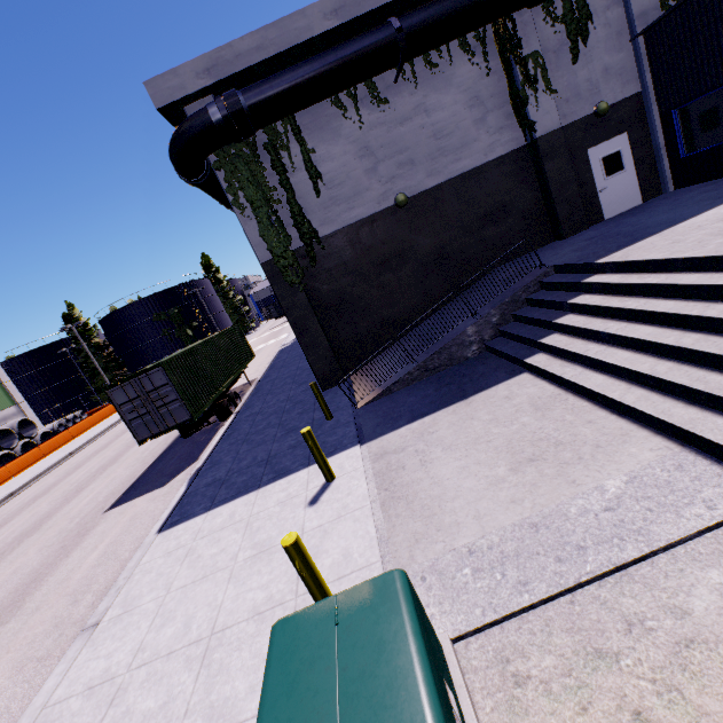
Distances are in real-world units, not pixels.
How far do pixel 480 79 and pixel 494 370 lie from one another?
32.7 ft

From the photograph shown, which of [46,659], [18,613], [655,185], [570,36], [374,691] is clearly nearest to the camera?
[374,691]

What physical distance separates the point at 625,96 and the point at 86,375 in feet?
231

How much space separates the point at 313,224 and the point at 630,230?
936cm

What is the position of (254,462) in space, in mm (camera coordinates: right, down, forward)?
(-2876, 2717, 9882)

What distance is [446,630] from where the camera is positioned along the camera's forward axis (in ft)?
12.4

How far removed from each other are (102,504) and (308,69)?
50.6ft

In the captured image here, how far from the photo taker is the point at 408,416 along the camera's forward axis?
864cm

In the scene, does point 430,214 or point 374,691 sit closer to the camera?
point 374,691

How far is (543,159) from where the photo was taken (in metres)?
12.3

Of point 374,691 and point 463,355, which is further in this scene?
point 463,355

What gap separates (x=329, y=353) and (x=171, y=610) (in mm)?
8649

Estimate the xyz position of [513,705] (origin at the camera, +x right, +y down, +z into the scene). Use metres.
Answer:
(1.26, 2.85, 3.07)

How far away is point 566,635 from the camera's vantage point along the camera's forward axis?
11.0 feet

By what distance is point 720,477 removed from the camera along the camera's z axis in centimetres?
406

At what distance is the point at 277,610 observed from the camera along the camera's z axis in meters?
4.85

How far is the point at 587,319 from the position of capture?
25.2 feet

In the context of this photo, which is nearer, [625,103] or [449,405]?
[449,405]

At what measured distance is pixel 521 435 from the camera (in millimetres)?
6168

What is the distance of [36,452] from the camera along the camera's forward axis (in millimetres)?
28110

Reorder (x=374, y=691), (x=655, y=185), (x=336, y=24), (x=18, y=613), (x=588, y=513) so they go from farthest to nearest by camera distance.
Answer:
(x=655, y=185)
(x=336, y=24)
(x=18, y=613)
(x=588, y=513)
(x=374, y=691)

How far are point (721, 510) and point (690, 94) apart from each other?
540 inches

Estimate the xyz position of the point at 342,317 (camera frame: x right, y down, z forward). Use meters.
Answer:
(-0.71, -1.59, 13.35)
